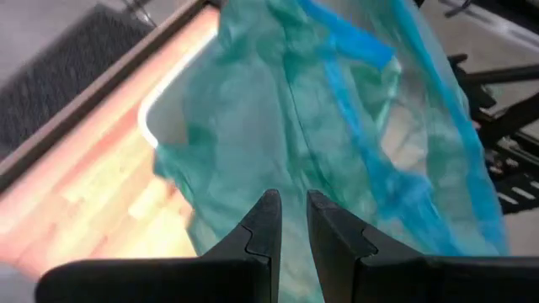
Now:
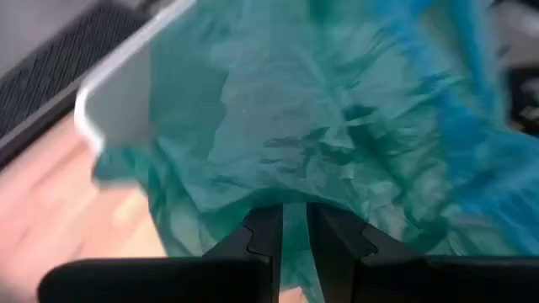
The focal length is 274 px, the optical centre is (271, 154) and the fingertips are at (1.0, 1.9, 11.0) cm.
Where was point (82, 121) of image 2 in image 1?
[145, 131]
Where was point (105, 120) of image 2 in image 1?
[158, 129]
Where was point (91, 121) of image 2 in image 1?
[150, 131]
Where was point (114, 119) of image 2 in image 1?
[162, 128]
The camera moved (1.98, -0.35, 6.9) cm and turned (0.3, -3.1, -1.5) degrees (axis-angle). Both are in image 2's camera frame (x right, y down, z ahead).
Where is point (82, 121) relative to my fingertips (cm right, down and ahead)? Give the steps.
Same point in image 1: (145, 131)
Lens distortion: small
Without the rotation = (145, 131) rotated by (-0.3, 3.1, 1.5) degrees = (163, 130)
Parallax in x = 163 - 82 = 81 px
Pixels from centre = 163 - 271 = -108 px
Depth = (focal length × move right - pixels from centre × move ahead) / parallax = (274 × 1.98 - (-108) × 6.9) / 81 = (542.52 - (-745.2)) / 81 = 1287.72 / 81 = 15.9 cm
Right of the camera = (x - centre x) × depth / focal length = (82 - 271) × 15.9 / 274 = -11.0 cm
Down from the camera = (y - centre y) × depth / focal length = (121 - 154) × 15.9 / 274 = -1.9 cm
Offset = (right, down, depth) - fingertips = (-11.0, -1.9, 15.9) - (1.0, 1.9, 11.0) = (-12.0, -3.8, 4.9) cm
Between the fingers? no
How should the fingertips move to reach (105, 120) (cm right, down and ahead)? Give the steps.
Same point in image 1: (158, 129)
Lens distortion: small
Without the rotation = (158, 129) rotated by (-0.3, 3.1, 1.5) degrees = (176, 128)
Parallax in x = 176 - 105 = 71 px
Pixels from centre = 176 - 271 = -95 px
Depth = (focal length × move right - pixels from centre × move ahead) / parallax = (274 × 1.98 - (-95) × 6.9) / 71 = (542.52 - (-655.5)) / 71 = 1198.02 / 71 = 16.9 cm
Right of the camera ≈ -10.4 cm
Down from the camera ≈ -2.1 cm
Offset = (right, down, depth) - fingertips = (-10.4, -2.1, 16.9) - (1.0, 1.9, 11.0) = (-11.4, -4.0, 5.9) cm
Between the fingers? no
